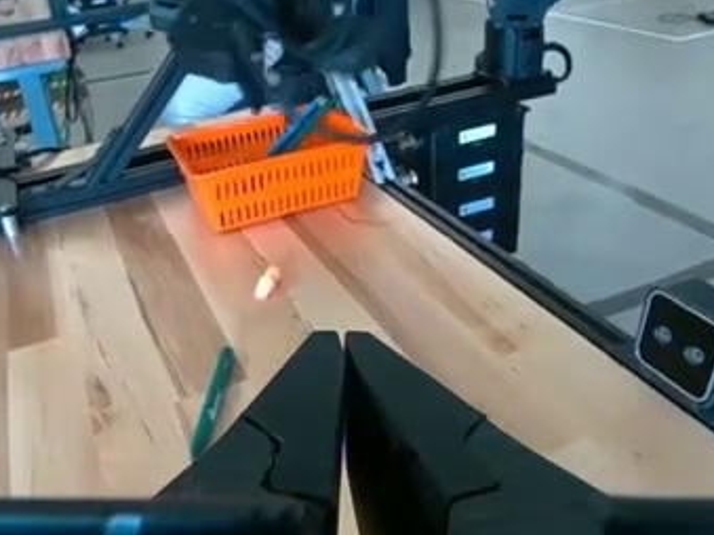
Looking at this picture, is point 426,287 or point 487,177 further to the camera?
point 487,177

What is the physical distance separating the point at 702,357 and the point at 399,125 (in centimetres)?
43.1

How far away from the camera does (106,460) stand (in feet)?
1.095

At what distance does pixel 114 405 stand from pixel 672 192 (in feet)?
7.327

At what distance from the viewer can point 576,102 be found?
3.064 meters

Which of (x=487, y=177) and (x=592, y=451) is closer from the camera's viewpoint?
(x=592, y=451)

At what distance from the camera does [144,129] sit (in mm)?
597

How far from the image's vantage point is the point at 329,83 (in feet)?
2.052

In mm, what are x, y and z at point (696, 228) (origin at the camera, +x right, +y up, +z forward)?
(974, 115, 2072)

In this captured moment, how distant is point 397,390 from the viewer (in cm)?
8.3

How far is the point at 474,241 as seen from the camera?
1.643 ft

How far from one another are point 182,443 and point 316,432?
11.55 inches

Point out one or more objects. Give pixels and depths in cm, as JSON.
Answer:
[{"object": "orange bin", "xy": [266, 173], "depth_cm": 52.4}]

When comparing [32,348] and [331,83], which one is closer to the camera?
[32,348]

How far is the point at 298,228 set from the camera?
0.539 m

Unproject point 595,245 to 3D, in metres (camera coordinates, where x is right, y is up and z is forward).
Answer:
(0.673, 0.065, 2.025)

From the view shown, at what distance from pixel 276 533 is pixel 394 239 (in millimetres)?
479

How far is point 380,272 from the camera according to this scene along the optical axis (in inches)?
18.65
